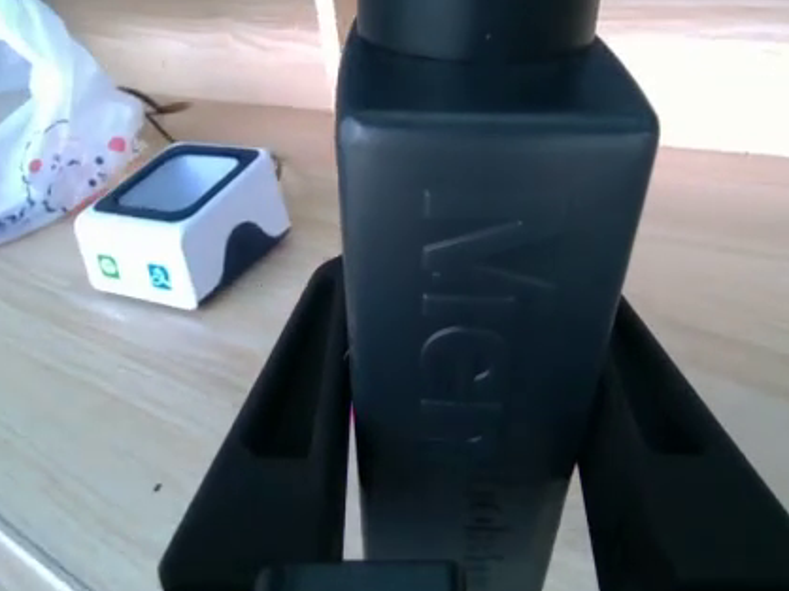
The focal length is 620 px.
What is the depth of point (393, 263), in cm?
7.4
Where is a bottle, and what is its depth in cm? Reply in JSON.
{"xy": [499, 121], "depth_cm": 6.5}
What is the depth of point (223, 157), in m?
0.438
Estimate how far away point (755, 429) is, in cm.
27.4
